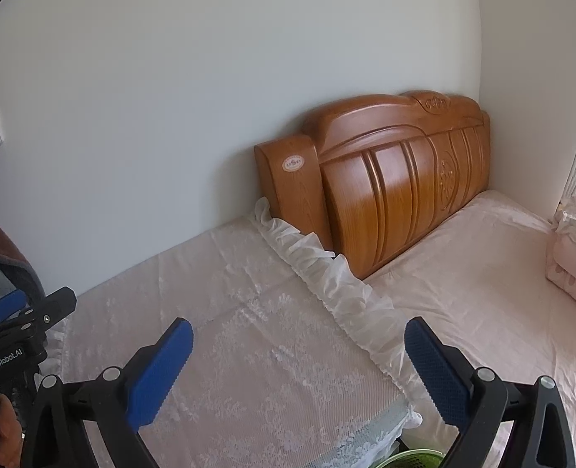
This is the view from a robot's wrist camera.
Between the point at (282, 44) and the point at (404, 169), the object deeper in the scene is the point at (404, 169).
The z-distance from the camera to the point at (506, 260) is 0.816 meters.
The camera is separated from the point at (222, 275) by 0.526 meters.
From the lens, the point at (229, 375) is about 0.345 meters away.
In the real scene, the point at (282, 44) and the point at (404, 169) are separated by 0.545 meters, point to point.
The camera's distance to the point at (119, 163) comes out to 0.488 meters.
